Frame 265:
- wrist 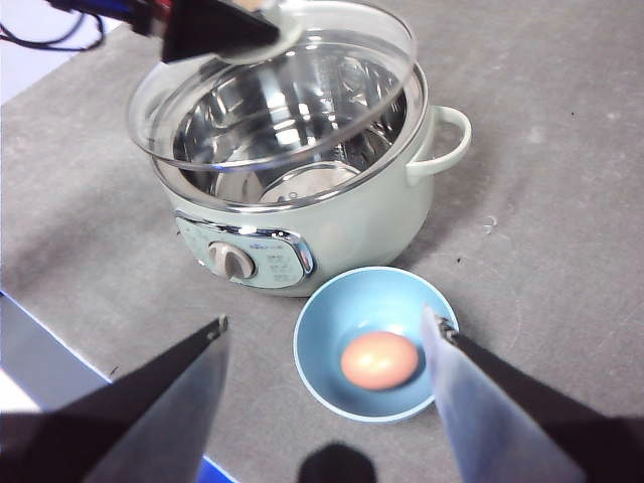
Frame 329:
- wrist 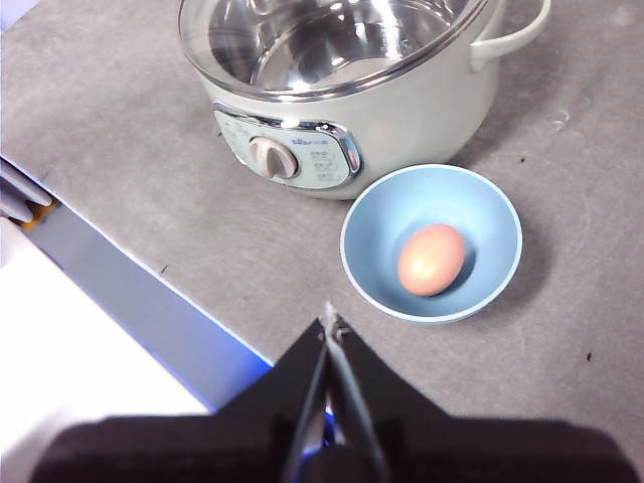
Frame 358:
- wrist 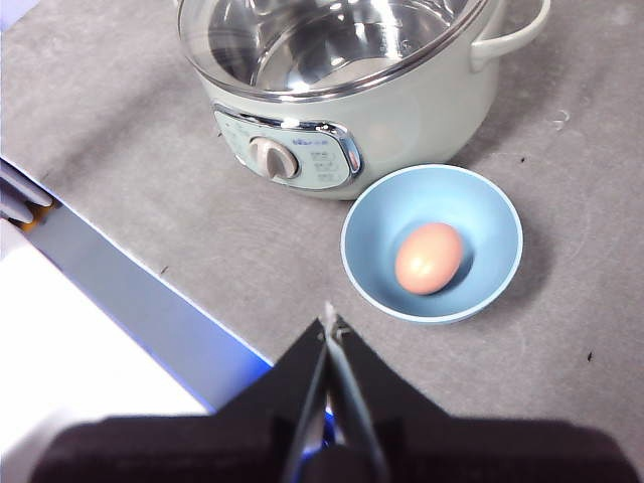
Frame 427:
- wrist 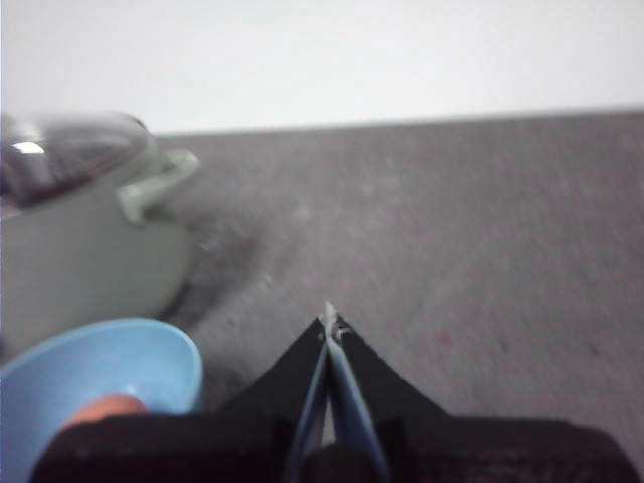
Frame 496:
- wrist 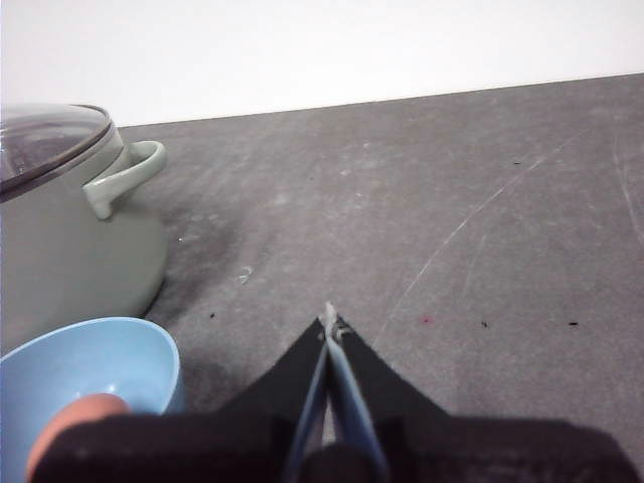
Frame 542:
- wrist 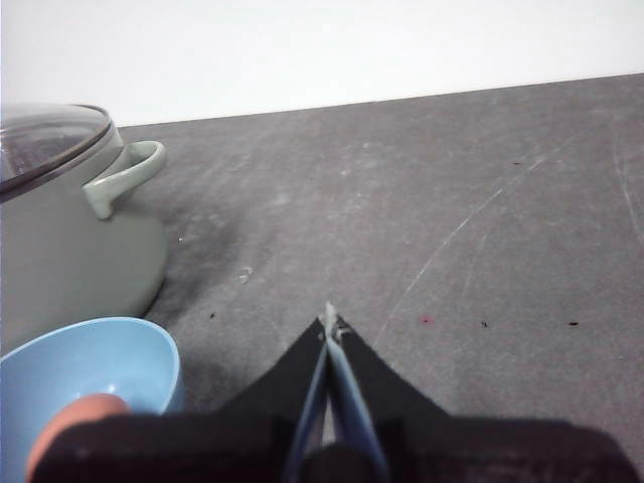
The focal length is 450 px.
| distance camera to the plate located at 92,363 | 27.1 cm |
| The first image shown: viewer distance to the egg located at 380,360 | 33.6 cm |
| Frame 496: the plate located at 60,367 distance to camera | 26.6 cm |
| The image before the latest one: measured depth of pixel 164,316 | 35.5 cm |
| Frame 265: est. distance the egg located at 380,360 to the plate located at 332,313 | 5.9 cm |
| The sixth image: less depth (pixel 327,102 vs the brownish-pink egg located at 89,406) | the brownish-pink egg located at 89,406 |
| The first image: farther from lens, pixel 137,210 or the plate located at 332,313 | pixel 137,210 |
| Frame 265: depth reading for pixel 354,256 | 36.4 cm |
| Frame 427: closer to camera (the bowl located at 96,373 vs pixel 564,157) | the bowl located at 96,373 |
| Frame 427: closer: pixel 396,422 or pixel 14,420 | pixel 396,422 |
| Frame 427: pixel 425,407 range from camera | 8.3 cm |
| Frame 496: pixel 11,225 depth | 24.5 cm |
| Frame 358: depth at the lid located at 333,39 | 44.2 cm |
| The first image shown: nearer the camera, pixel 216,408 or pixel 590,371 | pixel 216,408 |
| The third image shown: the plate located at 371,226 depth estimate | 35.0 cm |
